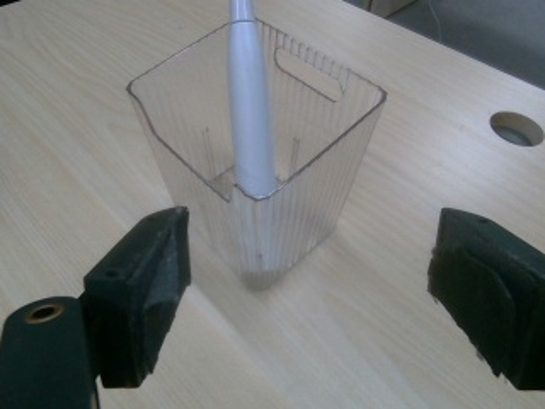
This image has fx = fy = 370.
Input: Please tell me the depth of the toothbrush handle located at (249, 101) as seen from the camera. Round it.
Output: About 21 centimetres.
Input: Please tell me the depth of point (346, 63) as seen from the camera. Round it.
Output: About 41 centimetres.
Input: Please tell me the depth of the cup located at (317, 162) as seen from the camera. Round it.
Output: About 17 centimetres.
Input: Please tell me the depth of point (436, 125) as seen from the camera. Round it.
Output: About 35 centimetres.
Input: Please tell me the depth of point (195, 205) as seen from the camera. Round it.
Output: About 23 centimetres.
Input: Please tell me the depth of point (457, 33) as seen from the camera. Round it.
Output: About 173 centimetres.
